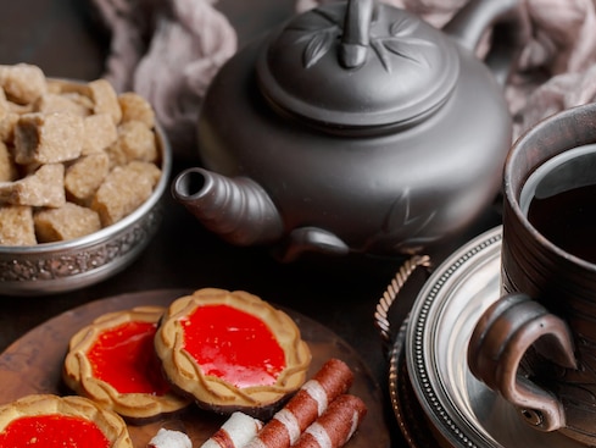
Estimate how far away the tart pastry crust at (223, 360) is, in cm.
66.8
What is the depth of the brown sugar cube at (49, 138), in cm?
70.8
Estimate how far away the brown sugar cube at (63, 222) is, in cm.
70.6
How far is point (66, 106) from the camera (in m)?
0.74
